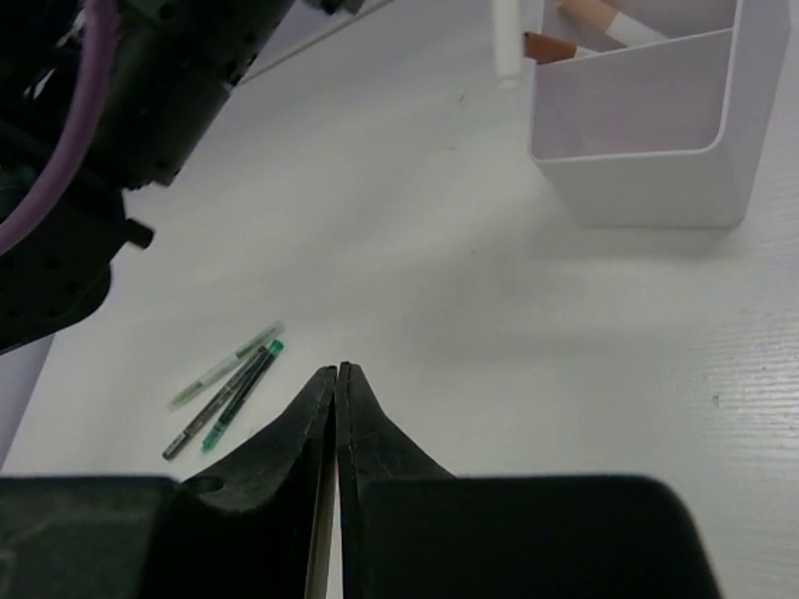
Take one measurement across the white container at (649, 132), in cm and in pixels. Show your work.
Actual size ≈ 12.8 cm
Edges: (535, 92), (775, 92)
Size in the image = 775 - 535 = 240 px
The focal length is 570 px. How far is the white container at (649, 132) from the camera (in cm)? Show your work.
Distance = focal length · actual size / size in the image = 570 · 12.8 / 240 = 30.4 cm
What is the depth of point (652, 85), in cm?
27.8
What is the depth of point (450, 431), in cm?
34.9
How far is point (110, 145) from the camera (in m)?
0.203
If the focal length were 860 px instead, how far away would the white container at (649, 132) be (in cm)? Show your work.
Distance = focal length · actual size / size in the image = 860 · 12.8 / 240 = 45.9 cm
